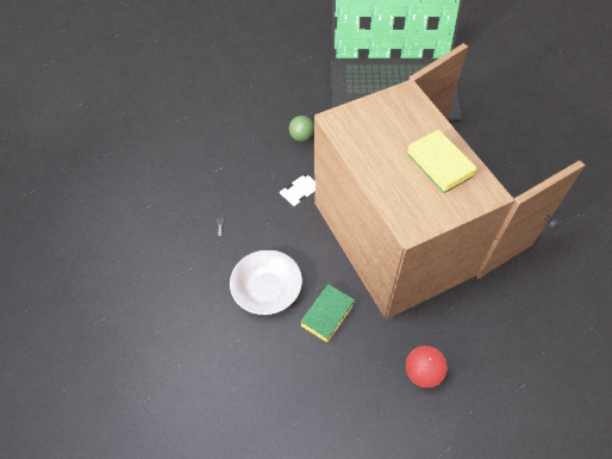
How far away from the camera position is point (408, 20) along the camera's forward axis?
146.8 centimetres

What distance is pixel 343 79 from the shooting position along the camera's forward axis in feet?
4.972

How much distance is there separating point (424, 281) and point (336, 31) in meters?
0.792

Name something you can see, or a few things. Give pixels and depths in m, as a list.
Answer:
- bowl (266, 281): 1.192 m
- laptop (389, 36): 1.501 m
- sponge (328, 312): 1.125 m

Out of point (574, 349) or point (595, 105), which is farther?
point (595, 105)

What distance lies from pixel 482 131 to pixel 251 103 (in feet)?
2.053

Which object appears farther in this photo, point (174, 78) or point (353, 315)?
point (174, 78)

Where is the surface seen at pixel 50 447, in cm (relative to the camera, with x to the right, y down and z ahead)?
(-47.6, 40.7, 102.2)

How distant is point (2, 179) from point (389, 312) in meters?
0.999

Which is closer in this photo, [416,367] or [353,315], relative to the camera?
[416,367]

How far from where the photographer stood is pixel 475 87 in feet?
4.945

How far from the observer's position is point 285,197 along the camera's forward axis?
51.84 inches

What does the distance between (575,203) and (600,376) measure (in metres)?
0.428

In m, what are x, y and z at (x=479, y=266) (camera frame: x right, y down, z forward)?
(0.373, 0.080, 1.151)

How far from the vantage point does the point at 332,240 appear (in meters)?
1.250

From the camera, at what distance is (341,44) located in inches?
59.91

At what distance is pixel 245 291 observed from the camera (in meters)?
1.178

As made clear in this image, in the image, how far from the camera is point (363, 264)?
113.3 cm
